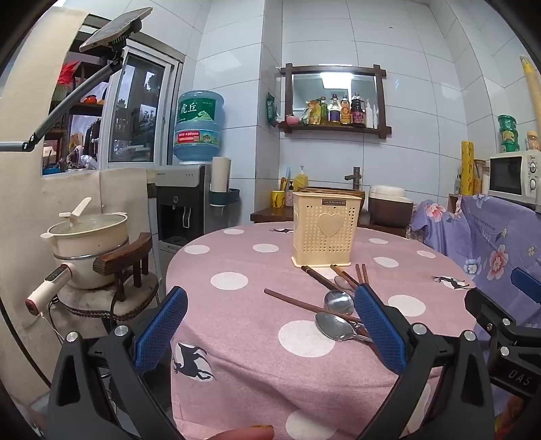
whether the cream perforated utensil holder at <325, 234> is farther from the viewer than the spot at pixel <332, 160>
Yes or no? no
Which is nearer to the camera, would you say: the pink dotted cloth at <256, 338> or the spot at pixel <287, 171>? pink dotted cloth at <256, 338>
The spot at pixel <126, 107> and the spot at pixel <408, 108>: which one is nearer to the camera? spot at pixel <126, 107>
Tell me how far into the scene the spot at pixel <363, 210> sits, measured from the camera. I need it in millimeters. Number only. 1217
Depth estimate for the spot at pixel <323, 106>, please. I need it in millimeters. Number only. 1183
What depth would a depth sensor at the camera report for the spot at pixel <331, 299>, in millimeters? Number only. 282
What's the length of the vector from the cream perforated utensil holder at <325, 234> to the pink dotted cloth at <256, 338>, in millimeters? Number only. 267
